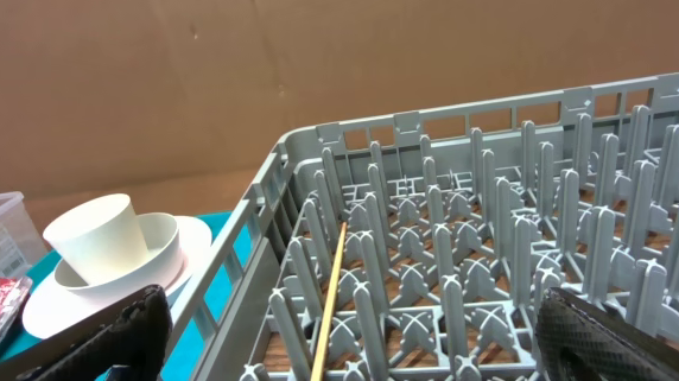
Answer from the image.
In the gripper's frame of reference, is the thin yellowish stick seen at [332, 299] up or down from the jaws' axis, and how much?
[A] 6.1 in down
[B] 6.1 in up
A
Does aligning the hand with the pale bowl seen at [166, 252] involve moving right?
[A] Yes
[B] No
B
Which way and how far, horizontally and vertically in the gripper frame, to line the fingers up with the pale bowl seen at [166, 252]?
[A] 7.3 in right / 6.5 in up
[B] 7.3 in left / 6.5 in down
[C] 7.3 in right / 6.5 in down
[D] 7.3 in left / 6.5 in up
B
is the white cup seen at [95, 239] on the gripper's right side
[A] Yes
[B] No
B
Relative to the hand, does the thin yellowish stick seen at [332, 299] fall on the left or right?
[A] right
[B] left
B
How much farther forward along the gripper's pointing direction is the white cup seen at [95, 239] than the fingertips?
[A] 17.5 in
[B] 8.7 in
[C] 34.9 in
B
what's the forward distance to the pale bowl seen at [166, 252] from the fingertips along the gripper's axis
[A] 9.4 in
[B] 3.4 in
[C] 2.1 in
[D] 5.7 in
A
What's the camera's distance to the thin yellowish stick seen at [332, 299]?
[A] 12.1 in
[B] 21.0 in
A
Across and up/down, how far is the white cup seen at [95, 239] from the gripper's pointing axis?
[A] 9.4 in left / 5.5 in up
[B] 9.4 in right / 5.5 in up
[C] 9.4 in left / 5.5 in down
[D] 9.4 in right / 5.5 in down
C
